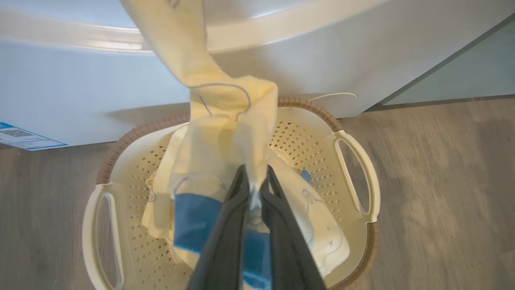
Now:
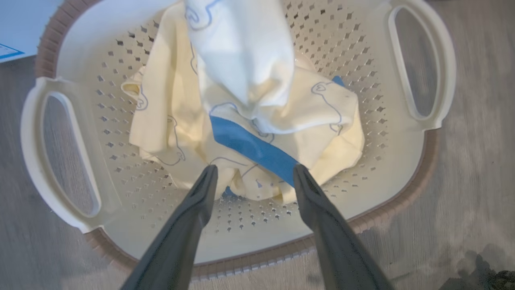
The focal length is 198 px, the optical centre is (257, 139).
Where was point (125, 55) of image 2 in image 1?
[153, 158]
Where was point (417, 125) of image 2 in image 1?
[362, 218]
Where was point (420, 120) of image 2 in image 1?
[364, 215]
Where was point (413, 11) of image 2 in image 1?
[347, 143]
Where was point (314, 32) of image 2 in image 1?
[290, 140]
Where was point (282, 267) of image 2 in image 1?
out of view
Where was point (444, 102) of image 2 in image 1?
[373, 204]
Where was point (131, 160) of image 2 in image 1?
[144, 239]
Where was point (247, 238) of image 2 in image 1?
out of view
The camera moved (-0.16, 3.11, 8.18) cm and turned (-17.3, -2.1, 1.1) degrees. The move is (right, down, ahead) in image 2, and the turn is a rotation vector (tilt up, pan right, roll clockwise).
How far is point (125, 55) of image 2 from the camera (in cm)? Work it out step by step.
Match in image 1: (153, 158)
Lens distortion: small
With the camera's turn undone = (153, 158) rotated by (17.3, 2.1, -1.1) degrees = (160, 100)
Parallax in y = 100 − 55 = 45 px
Pixels from centre = 100 − 139 = -39 px
Depth = (focal length × move down − pixels from centre × move ahead) / parallax = (198 × 3.11 − (-39) × 8.18) / 45 = (615.78 − (-319.02)) / 45 = 934.8 / 45 = 20.8 cm
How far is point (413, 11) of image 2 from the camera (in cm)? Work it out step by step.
Match in image 1: (347, 143)
Lens distortion: too large to triangulate
Depth ≈ 14.4 cm
